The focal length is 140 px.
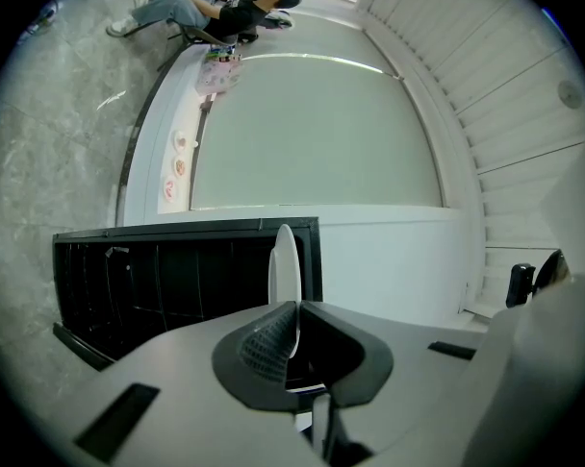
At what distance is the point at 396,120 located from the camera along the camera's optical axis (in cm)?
111.4

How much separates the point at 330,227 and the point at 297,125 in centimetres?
81.6

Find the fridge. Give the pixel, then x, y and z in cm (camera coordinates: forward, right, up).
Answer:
[163, 276], at (50.1, -56.5, -18.7)

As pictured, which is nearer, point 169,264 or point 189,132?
point 169,264

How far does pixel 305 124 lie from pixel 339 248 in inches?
37.04

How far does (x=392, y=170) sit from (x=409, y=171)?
0.825 feet

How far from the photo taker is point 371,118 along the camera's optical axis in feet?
3.495

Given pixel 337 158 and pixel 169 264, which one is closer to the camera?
pixel 169 264

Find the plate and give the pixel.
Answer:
(283, 266)

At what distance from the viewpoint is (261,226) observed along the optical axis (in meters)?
0.273

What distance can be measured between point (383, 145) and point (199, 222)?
1.474 meters

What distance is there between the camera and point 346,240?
75.5cm

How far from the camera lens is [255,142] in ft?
2.869

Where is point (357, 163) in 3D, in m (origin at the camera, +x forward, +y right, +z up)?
(0.971, 0.483, 0.523)

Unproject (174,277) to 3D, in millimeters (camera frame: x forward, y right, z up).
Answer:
(510, -502, -186)

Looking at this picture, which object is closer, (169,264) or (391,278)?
(169,264)

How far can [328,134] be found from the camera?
3.161 feet

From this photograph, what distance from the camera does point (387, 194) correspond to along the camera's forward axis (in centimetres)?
99.5

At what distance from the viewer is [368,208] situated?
78.5 centimetres
